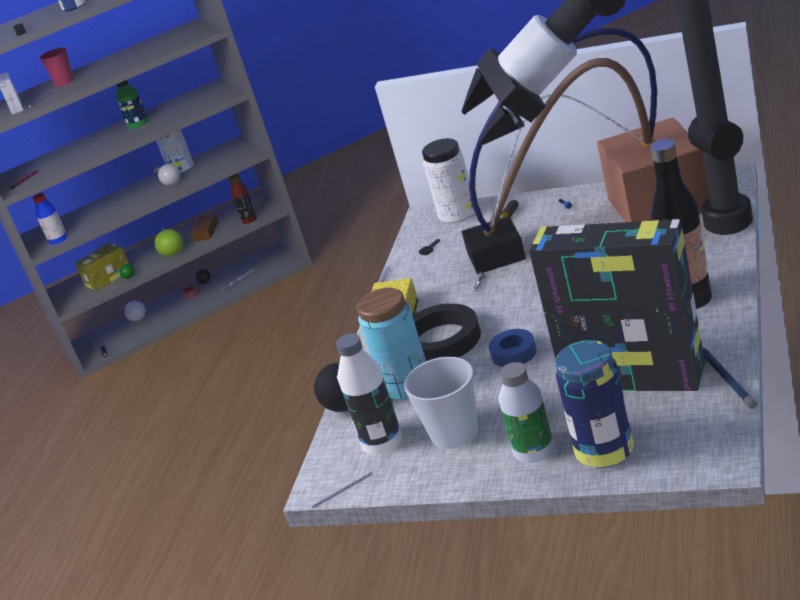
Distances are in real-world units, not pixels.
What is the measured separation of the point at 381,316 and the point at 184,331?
6.355 feet

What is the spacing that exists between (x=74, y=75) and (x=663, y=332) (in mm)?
2161

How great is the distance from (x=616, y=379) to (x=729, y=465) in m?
0.157

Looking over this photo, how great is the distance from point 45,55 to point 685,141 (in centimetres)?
190.3

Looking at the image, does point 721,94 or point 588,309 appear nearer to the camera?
point 588,309

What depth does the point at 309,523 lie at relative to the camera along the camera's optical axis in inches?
61.66

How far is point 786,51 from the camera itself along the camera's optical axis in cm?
396.9

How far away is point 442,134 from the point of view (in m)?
2.107

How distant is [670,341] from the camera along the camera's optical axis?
1519 mm

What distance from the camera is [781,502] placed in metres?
2.356

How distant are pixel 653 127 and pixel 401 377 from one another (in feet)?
1.796

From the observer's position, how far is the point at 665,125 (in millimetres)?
1929

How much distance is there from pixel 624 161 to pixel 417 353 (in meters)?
0.452

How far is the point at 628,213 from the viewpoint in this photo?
188.0 cm

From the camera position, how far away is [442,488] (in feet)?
4.985

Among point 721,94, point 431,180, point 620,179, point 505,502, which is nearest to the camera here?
point 505,502

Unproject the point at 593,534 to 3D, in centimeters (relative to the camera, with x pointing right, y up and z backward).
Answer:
(36.3, -43.9, -241.3)

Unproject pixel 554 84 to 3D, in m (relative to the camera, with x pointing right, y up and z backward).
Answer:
(0.242, 0.337, -2.015)

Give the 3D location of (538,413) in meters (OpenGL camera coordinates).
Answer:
(0.160, -0.131, -1.486)

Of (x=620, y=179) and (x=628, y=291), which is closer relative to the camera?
(x=628, y=291)

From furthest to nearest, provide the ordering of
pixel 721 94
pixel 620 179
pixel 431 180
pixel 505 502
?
pixel 431 180, pixel 620 179, pixel 721 94, pixel 505 502

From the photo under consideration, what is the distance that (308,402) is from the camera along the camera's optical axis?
303.2 cm
